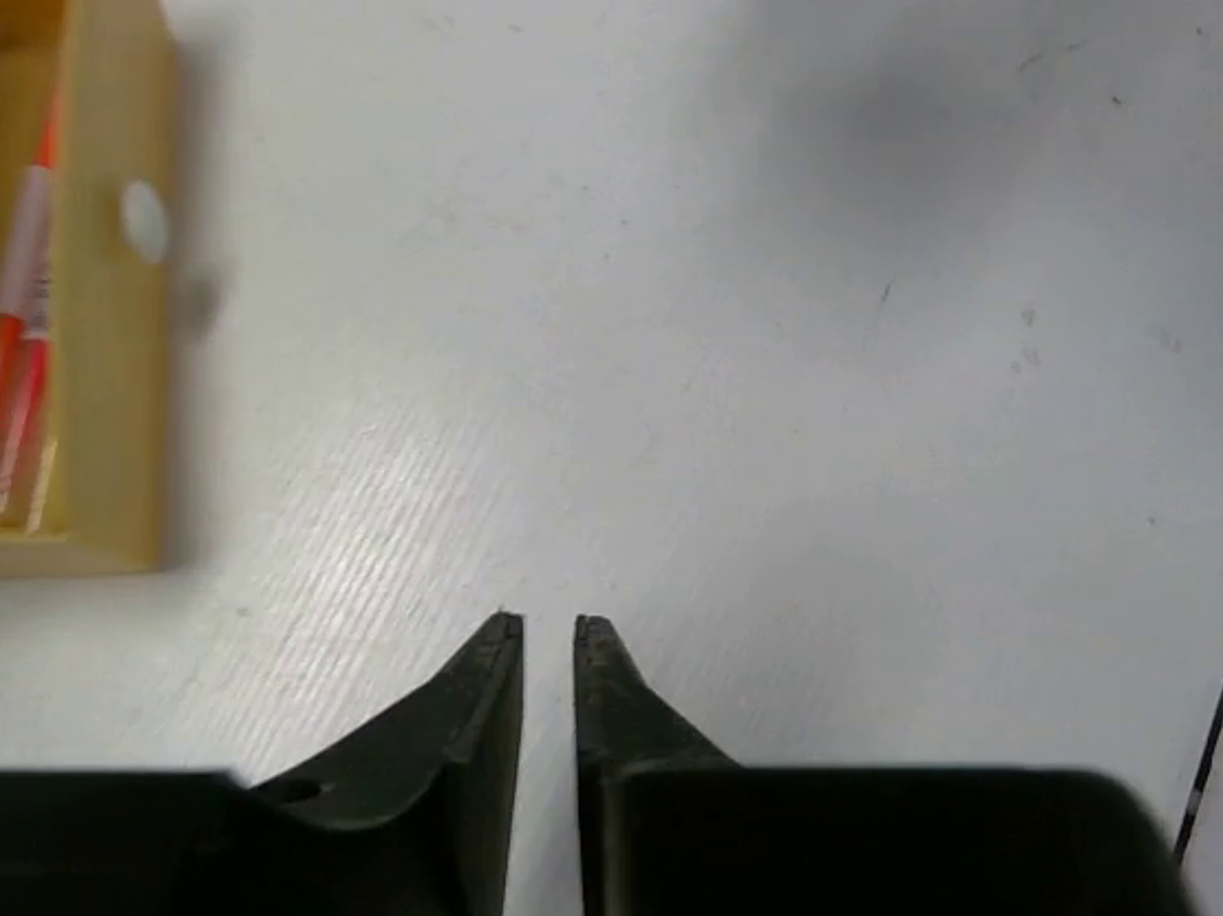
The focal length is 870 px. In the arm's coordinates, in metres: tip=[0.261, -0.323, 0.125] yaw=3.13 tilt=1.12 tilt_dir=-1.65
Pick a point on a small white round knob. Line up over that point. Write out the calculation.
Small white round knob: pixel (142, 208)
Spot straight below the gripper: (516, 681)
Error right in the image ≈ -0.104 m
Error up in the image ≈ 0.121 m
Image right, in the arm's axes = (cos(yaw), sin(yaw)) = (cos(3.13), sin(3.13)) = (-1.000, 0.012)
Image up, in the arm's axes = (-sin(yaw), cos(yaw)) = (-0.012, -1.000)
Move = error right × image right + error up × image up = -0.104 × (-1.000, 0.012) + 0.121 × (-0.012, -1.000) = (0.103, -0.122) m
Target = tip + move = (0.261, -0.323) + (0.103, -0.122) = (0.364, -0.445) m
Distance to move = √(0.103² + (-0.122)²) = 0.160 m
Already lined up (within 0.02 m)? 0.160 ≥ 0.02, so no
